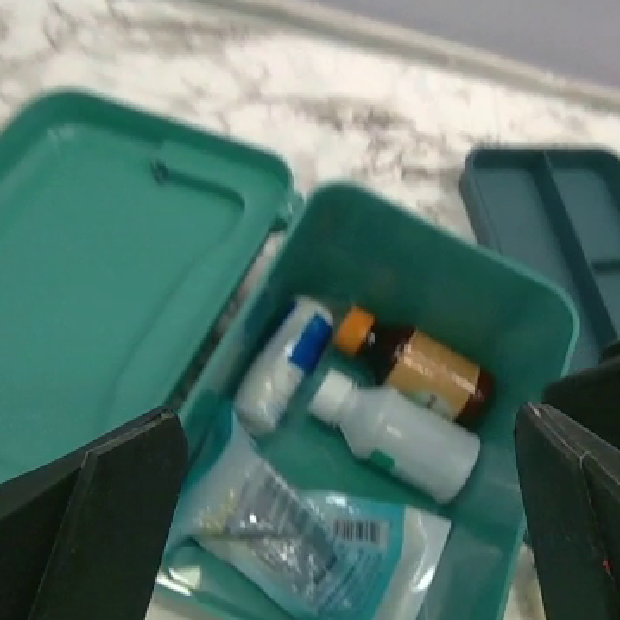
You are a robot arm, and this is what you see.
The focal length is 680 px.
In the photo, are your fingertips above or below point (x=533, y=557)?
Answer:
Above
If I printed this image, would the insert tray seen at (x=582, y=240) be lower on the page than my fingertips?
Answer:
No
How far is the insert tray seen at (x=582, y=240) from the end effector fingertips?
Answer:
Approximately 44.8 cm
